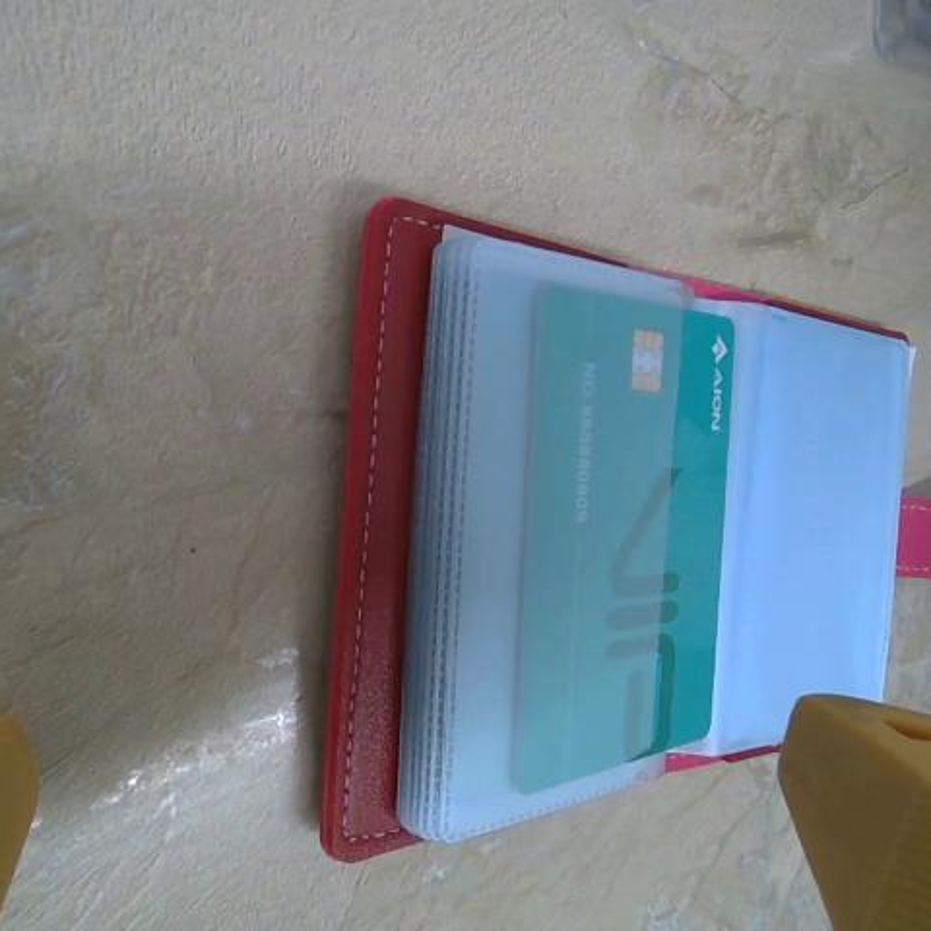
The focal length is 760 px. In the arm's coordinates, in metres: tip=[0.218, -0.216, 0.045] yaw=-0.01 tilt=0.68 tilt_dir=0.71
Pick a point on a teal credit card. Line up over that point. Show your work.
Teal credit card: at (623, 563)
Spot straight below the gripper: (296, 669)
Gap right in the picture ≈ 0.057 m
Gap up in the picture ≈ 0.015 m
Picture right, in the arm's axes = (cos(yaw), sin(yaw)) = (cos(-0.01), sin(-0.01)) = (1.000, -0.010)
Picture up, in the arm's axes = (-sin(yaw), cos(yaw)) = (0.010, 1.000)
Move = gap right * picture right + gap up * picture up = 0.057 * (1.000, -0.010) + 0.015 * (0.010, 1.000) = (0.057, 0.014) m
Goal = tip + move = (0.218, -0.216) + (0.057, 0.014) = (0.275, -0.202) m
Distance to move = sqrt(0.057^2 + 0.014^2) = 0.059 m
Lined up already (within 0.02 m)? 0.059 >= 0.02, so no
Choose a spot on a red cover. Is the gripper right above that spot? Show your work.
Red cover: at (367, 582)
Spot straight below the gripper: (296, 669)
Gap right in the picture ≈ 0.010 m
Gap up in the picture ≈ 0.014 m
Picture right, in the arm's axes = (cos(yaw), sin(yaw)) = (cos(-0.01), sin(-0.01)) = (1.000, -0.010)
Picture up, in the arm's axes = (-sin(yaw), cos(yaw)) = (0.010, 1.000)
Move = gap right * picture right + gap up * picture up = 0.010 * (1.000, -0.010) + 0.014 * (0.010, 1.000) = (0.010, 0.014) m
Goal = tip + move = (0.218, -0.216) + (0.010, 0.014) = (0.228, -0.202) m
Distance to move = sqrt(0.010^2 + 0.014^2) = 0.017 m
Lined up (within 0.02 m)? 0.017 < 0.02, so yes
